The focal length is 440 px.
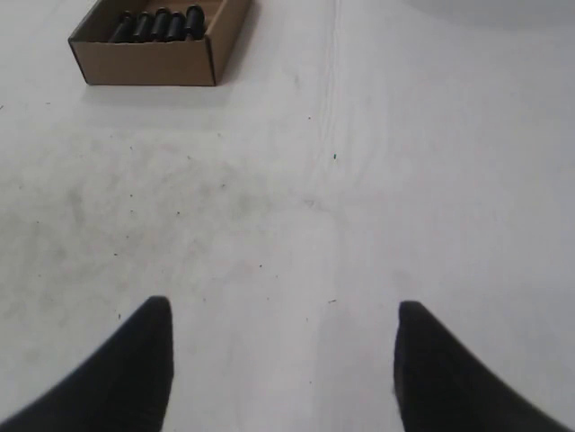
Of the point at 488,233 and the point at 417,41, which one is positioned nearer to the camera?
the point at 488,233

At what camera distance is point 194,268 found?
24.0 centimetres

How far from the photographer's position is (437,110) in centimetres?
32.2

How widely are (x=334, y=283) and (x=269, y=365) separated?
5.3cm

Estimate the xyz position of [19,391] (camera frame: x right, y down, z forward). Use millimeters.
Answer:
(-122, 89, 201)

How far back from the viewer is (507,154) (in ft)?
0.934

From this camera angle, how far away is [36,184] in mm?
297

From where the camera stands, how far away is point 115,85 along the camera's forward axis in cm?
38.0

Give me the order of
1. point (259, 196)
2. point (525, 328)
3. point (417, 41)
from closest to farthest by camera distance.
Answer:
1. point (525, 328)
2. point (259, 196)
3. point (417, 41)

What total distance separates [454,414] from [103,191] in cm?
25.7

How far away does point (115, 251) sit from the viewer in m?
0.253

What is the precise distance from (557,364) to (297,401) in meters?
0.113

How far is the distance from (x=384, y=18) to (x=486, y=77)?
5.11 inches

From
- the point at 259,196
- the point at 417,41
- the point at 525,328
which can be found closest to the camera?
the point at 525,328

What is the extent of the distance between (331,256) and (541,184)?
0.137 metres

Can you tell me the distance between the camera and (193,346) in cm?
20.8

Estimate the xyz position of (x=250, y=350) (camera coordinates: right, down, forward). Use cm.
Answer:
(-1.7, 7.2, 20.5)

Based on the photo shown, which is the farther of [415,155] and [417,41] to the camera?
[417,41]

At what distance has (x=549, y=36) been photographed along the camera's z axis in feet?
1.246

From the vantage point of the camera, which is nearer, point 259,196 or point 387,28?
point 259,196

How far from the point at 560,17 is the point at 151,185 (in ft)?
1.277

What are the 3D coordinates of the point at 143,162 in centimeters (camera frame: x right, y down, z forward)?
(-9.9, -2.4, 30.5)

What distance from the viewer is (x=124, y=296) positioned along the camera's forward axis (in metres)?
0.231
